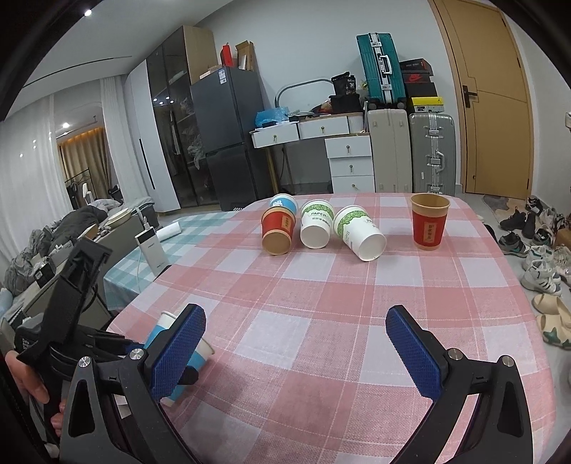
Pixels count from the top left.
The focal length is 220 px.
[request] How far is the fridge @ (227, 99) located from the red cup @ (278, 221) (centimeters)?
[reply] Approximately 188.1cm
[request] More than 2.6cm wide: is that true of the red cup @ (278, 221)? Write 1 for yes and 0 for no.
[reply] 1
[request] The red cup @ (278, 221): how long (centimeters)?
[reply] Approximately 10.3cm
